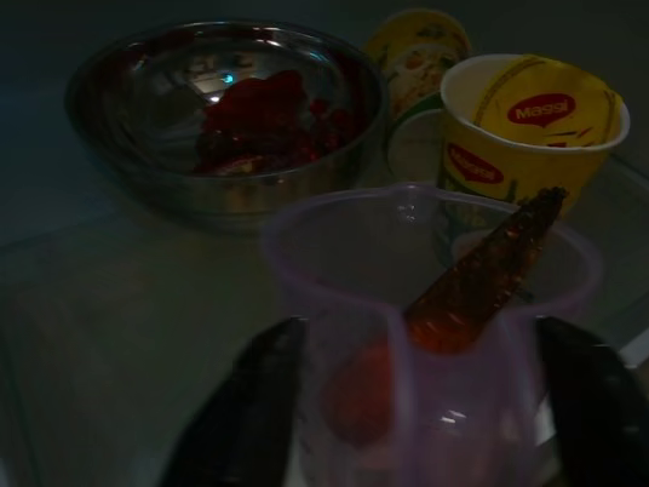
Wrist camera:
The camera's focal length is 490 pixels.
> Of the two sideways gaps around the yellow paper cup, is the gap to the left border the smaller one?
no
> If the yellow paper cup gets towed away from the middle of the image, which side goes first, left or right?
right
